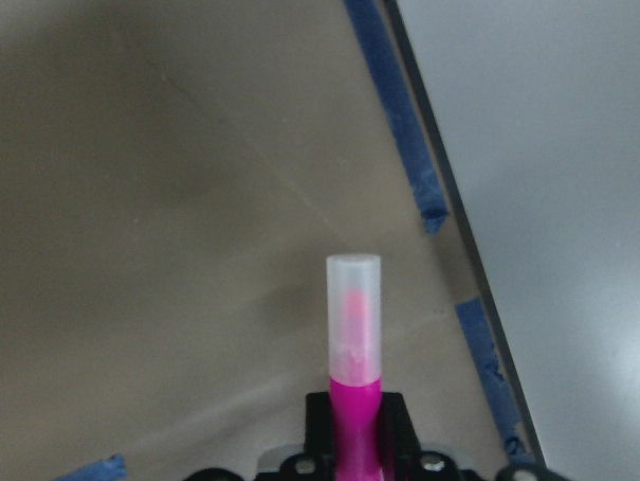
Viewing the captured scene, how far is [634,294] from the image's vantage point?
0.19 metres

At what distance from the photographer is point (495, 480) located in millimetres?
112

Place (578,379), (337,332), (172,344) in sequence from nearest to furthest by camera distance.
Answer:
(337,332) < (172,344) < (578,379)

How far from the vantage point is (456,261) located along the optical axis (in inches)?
7.09

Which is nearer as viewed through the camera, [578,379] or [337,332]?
[337,332]

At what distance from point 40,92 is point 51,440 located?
0.12m

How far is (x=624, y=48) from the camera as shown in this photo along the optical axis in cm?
16.7

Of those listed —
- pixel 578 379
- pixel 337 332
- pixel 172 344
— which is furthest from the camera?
pixel 578 379

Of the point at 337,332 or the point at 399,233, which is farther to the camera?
the point at 399,233

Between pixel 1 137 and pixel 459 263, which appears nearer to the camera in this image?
pixel 1 137

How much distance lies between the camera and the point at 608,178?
0.18m

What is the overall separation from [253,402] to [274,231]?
6.4cm

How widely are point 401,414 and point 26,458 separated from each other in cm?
13.3

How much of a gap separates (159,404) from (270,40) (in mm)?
129

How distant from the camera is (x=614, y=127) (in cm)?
17.3

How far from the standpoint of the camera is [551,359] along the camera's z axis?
0.19 metres

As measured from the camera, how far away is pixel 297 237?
0.17 metres

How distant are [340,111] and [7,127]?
0.10 m

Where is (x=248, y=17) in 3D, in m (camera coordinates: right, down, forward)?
(-0.022, -0.069, 0.152)

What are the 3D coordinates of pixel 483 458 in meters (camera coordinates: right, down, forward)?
(0.067, 0.089, 0.200)

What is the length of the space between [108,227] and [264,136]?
59 millimetres

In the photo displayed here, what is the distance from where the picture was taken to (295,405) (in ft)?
0.60

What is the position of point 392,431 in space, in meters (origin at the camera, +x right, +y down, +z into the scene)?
(0.020, 0.051, 0.131)
